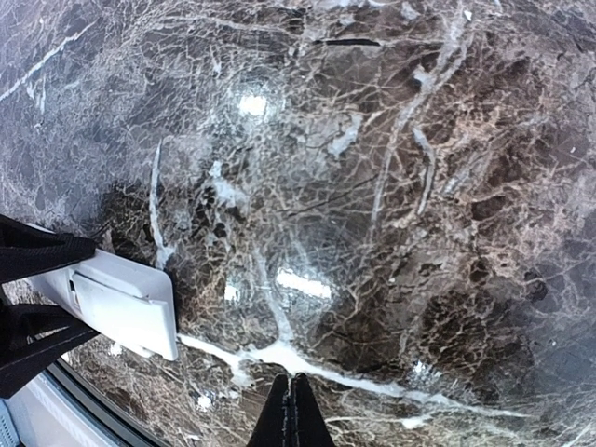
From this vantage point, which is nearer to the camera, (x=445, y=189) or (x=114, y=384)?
(x=445, y=189)

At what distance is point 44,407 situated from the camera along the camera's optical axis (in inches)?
9.75

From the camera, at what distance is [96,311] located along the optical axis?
0.409 ft

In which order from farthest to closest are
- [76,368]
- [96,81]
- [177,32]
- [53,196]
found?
[76,368] > [53,196] > [96,81] > [177,32]

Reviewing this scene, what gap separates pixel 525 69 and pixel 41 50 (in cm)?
27.3

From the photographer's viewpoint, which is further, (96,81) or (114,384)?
(114,384)

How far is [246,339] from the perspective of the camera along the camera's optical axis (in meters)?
0.122

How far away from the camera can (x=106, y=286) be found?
0.118 m

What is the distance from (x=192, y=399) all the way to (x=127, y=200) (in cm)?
10.4

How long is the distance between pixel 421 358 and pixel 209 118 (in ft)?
0.379

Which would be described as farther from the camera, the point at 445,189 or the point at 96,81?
the point at 96,81

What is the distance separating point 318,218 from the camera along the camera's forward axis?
10.3 centimetres

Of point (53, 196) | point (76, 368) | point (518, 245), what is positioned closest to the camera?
point (518, 245)

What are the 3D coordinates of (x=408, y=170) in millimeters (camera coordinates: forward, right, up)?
(91, 36, 16)

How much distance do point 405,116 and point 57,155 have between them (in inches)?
7.43

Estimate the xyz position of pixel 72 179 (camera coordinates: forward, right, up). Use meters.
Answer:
(0.151, -0.123, 0.026)

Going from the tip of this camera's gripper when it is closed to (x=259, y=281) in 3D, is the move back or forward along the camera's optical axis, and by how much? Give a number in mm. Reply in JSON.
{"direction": "forward", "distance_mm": 22}

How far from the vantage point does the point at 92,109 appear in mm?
137

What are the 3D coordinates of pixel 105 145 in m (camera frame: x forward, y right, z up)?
(0.136, -0.090, 0.039)

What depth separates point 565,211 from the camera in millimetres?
73

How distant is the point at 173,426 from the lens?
15.5cm

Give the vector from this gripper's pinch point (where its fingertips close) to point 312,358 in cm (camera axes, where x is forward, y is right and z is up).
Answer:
(1.9, 0.8, 0.2)

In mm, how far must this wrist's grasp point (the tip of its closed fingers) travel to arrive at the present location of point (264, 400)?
42

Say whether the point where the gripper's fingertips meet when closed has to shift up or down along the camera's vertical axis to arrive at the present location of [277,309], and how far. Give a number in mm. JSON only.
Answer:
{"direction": "up", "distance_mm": 21}

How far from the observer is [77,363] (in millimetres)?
187

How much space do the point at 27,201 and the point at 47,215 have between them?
3.6 cm

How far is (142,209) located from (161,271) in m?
0.029
